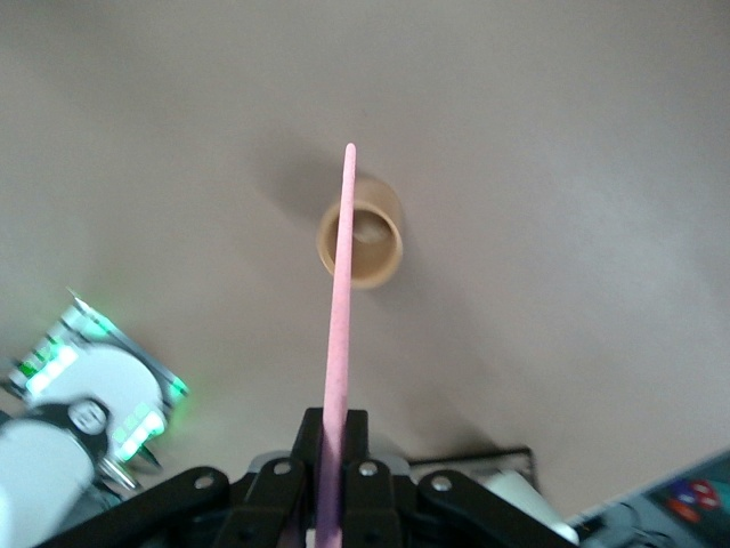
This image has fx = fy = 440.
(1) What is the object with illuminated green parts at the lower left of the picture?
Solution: Part of a robotic arm
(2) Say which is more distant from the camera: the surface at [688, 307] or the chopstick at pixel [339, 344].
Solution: The surface at [688, 307] is the farther one.
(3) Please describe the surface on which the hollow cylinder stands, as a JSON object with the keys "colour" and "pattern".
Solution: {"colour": "greyish beige", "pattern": "plain"}
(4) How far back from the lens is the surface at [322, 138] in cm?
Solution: 49.5 centimeters from the camera.
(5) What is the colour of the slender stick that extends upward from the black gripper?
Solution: Pink
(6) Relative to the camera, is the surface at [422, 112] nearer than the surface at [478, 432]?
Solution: yep
